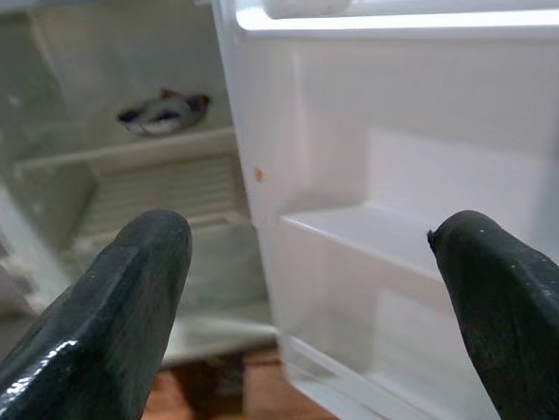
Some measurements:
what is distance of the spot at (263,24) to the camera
31.1 cm.
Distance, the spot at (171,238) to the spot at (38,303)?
66.7 cm.
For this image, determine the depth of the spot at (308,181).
43.4 cm.
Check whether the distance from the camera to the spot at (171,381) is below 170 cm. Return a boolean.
True
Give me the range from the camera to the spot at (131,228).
8.4 cm.
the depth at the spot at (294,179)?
42.5 cm.
